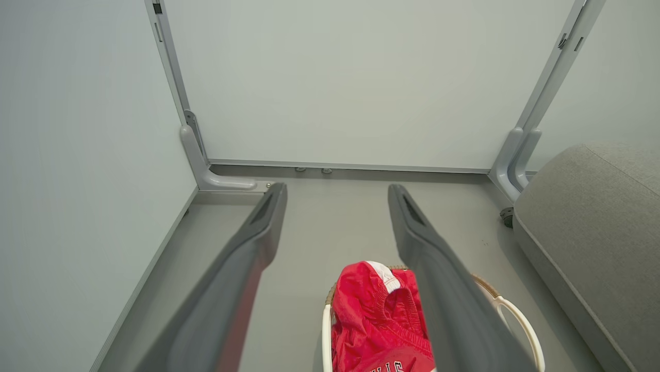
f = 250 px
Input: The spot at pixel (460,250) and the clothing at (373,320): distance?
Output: Roughly 16.5 inches
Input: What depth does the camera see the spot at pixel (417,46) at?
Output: Roughly 25.2 inches
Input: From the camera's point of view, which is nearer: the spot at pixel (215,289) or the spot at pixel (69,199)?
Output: The spot at pixel (215,289)
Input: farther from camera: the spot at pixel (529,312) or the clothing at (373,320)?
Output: The spot at pixel (529,312)
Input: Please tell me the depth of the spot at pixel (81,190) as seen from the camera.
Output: Roughly 13.7 inches
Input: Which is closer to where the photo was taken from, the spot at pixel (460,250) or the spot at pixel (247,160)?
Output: The spot at pixel (460,250)
